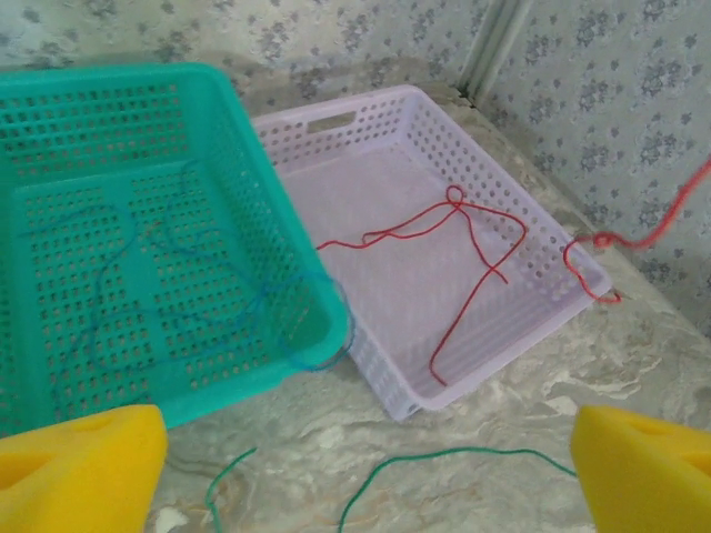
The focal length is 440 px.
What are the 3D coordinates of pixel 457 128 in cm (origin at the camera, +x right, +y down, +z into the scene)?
(11.5, -16.6, 51.9)

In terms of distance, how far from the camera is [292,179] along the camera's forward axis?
0.524 m

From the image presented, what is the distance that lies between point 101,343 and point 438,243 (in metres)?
0.357

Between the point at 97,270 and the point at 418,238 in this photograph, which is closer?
the point at 97,270

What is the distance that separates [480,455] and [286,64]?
1.636 feet

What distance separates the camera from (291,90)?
586 millimetres

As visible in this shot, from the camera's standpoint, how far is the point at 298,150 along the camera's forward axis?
51.2 cm

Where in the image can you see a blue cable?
(101, 278)

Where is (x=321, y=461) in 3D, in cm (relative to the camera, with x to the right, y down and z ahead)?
(-3.2, 15.9, 35.6)

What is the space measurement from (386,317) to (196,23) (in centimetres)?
36.7

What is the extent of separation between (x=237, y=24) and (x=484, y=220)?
0.361 meters

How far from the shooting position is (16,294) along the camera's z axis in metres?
0.373

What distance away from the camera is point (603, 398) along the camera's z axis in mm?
444

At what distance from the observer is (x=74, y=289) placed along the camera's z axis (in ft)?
1.287

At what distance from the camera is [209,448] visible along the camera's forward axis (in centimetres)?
34.4

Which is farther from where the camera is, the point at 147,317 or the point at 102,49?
the point at 102,49

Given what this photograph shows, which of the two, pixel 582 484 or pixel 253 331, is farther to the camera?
pixel 253 331

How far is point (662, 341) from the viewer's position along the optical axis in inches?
19.81
